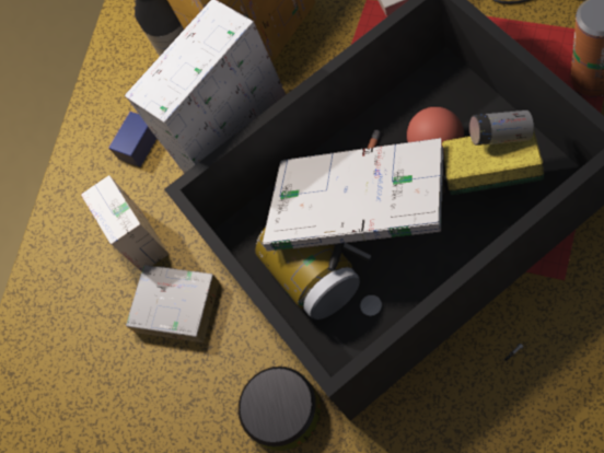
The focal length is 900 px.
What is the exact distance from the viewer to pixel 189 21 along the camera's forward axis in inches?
41.51

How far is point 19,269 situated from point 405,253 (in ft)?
1.581

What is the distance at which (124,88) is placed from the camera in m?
1.211

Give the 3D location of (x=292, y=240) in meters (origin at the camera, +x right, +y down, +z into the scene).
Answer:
(-0.010, 0.014, 0.947)

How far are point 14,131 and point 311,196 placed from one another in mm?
1233

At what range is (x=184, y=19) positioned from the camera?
3.472ft

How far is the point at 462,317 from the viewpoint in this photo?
0.957 meters

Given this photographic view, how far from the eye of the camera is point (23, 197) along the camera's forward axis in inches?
76.56

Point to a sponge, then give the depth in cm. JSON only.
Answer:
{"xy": [490, 164], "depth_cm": 95.2}

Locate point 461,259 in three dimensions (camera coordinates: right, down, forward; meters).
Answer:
(0.180, 0.038, 1.007)

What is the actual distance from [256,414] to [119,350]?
0.658 feet

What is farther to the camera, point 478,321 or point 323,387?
point 478,321

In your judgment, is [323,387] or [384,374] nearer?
[323,387]

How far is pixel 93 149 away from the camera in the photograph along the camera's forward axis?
1183 mm

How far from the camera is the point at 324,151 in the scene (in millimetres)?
1100

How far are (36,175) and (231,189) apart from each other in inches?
40.69

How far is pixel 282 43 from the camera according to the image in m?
1.174
